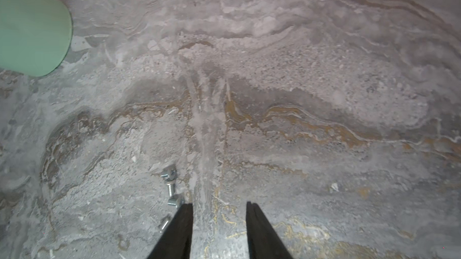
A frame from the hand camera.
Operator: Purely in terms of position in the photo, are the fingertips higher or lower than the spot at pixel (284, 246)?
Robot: Higher.
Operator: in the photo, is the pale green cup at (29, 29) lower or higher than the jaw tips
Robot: Higher.
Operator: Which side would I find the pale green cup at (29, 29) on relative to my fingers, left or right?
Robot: Left.
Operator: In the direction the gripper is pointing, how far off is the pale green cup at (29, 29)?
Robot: Roughly 143 millimeters.
